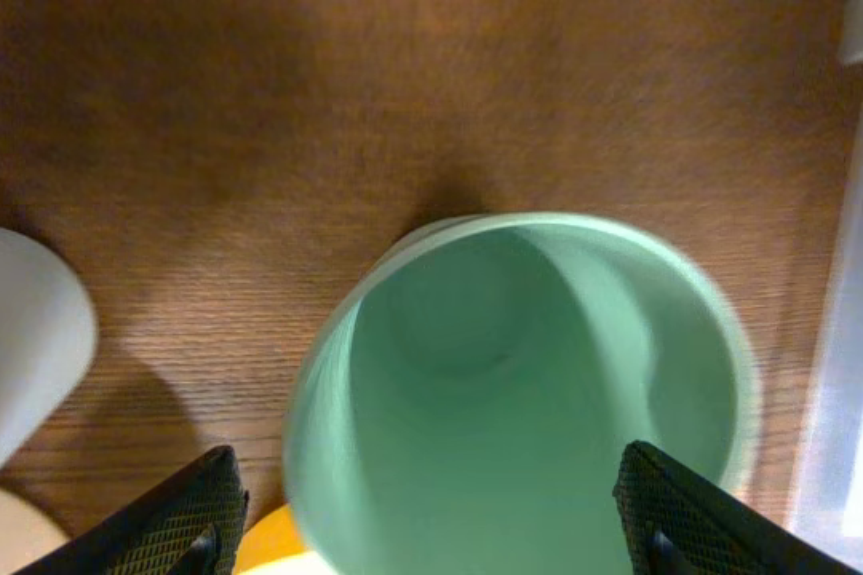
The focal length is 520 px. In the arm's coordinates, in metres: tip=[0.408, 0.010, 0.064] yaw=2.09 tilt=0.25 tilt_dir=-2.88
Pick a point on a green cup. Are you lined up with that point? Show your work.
Green cup: pixel (532, 342)
Spot straight below the gripper: (418, 348)
Error right in the image ≈ 0.034 m
Error up in the image ≈ 0.003 m
Image right, in the arm's axes = (cos(yaw), sin(yaw)) = (cos(2.09), sin(2.09)) = (-0.496, 0.868)
Image up, in the arm's axes = (-sin(yaw), cos(yaw)) = (-0.868, -0.496)
Move = error right × image right + error up × image up = 0.034 × (-0.496, 0.868) + 0.003 × (-0.868, -0.496) = (-0.019, 0.028) m
New position = tip + move = (0.408, 0.010) + (-0.019, 0.028) = (0.389, 0.038) m
Length of the move = √((-0.019)² + 0.028²) = 0.034 m
Lined up (within 0.02 m)? 0.034 ≥ 0.02, so no
